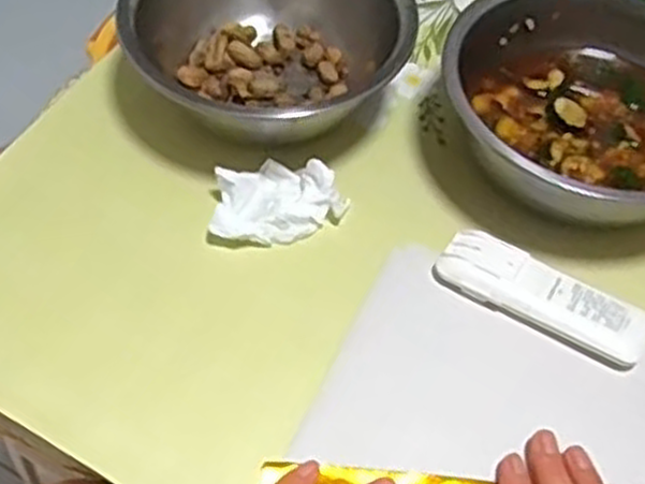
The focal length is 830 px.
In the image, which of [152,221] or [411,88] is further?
[411,88]

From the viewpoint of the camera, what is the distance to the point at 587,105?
59.3 centimetres

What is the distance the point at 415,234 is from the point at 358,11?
6.65 inches

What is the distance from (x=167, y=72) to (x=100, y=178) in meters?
0.105

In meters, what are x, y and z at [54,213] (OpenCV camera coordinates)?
(-0.176, -0.019, 0.537)

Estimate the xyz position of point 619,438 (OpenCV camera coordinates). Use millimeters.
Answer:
(165, 110, 464)

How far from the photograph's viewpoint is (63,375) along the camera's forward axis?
46.8 cm

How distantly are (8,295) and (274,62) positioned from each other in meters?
0.262

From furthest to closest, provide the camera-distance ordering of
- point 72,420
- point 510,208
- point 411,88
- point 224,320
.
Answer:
point 411,88 → point 510,208 → point 224,320 → point 72,420

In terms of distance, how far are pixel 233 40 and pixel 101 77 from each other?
10.1 centimetres

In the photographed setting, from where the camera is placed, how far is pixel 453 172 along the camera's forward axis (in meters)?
0.579

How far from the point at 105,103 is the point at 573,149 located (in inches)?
12.57

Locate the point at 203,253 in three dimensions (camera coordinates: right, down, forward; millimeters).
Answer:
(-76, 8, 522)

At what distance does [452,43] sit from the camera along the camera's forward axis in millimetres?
575

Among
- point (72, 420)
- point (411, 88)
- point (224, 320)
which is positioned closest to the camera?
point (72, 420)

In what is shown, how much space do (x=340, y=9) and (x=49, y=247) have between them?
0.260 meters

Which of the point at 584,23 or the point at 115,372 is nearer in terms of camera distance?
the point at 115,372

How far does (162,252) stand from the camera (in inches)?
20.66

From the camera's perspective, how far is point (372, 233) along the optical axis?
0.541 metres

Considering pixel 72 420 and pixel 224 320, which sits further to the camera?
pixel 224 320

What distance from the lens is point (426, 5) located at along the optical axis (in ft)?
2.255

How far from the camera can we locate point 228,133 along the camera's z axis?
54.2cm

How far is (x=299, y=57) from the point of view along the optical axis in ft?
2.069
